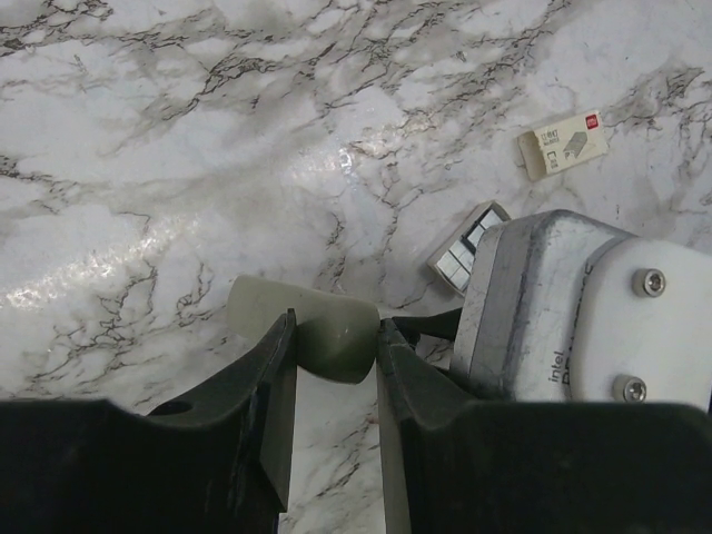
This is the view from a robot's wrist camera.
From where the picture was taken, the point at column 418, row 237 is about 26.7 cm away.
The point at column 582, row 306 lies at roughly 8.0 cm from the camera.
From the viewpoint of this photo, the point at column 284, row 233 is 24.3 cm away.
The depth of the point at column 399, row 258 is 26.4 cm.
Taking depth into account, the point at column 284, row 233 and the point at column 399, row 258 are 7.1 cm apart.
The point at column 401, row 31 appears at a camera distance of 25.9 cm.
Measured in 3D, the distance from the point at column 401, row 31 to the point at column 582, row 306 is 23.4 cm.
